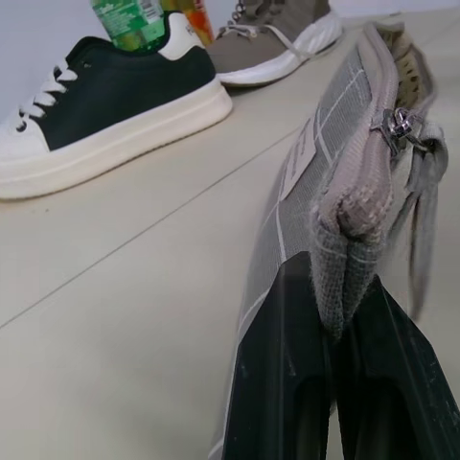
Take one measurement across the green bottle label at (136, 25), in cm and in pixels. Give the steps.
Real size ≈ 5.5 cm
Edge pixels: (103, 25), (164, 25)
Size in the image = 164 − 103 = 61 px
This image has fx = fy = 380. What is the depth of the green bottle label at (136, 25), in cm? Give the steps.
Distance from the camera = focal length × real size ÷ size in the image = 380 × 5.5 ÷ 61 = 34.3 cm
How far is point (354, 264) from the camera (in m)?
0.064
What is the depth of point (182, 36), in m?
0.367
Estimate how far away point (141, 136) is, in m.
0.370
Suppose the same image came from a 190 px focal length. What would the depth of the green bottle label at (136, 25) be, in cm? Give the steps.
Distance from the camera = focal length × real size ÷ size in the image = 190 × 5.5 ÷ 61 = 17.1 cm
